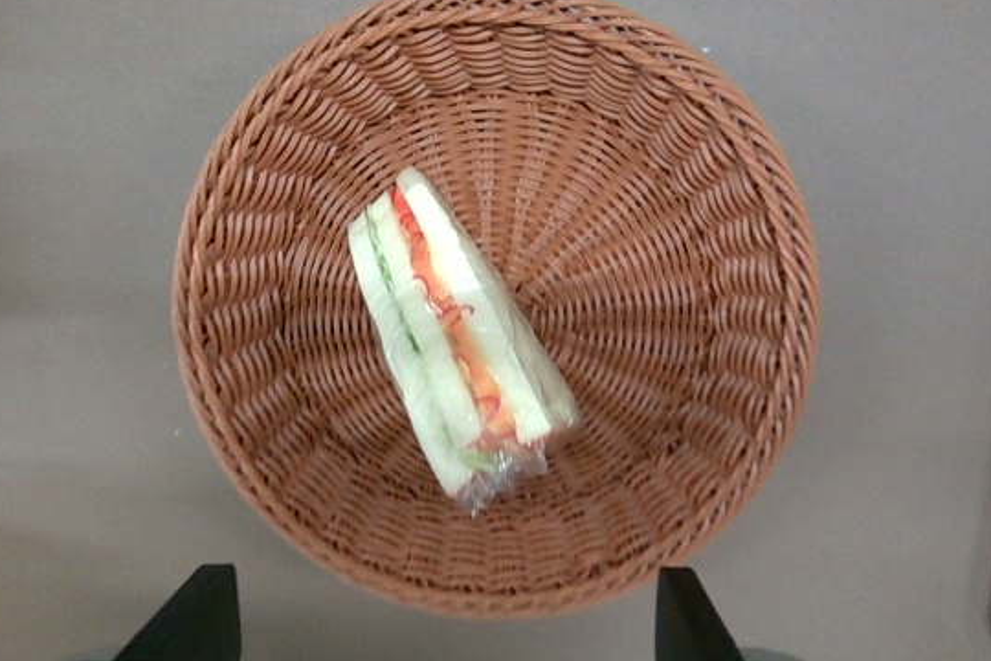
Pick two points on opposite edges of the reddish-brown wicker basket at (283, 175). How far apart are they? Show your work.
Physical size ≈ 28.9 cm
Edges: (178, 348), (813, 254)
Apparent size = √((813 − 178)² + (348 − 254)²) = 642 px
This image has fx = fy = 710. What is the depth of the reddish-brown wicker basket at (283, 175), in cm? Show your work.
Distance from the camera = focal length × physical size ÷ apparent size = 710 × 28.9 ÷ 642 = 32.0 cm
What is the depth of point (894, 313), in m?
0.37
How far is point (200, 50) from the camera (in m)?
0.35
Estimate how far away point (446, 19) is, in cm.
29.0
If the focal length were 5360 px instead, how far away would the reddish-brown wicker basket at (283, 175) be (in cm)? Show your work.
Distance from the camera = focal length × physical size ÷ apparent size = 5360 × 28.9 ÷ 642 = 241.3 cm
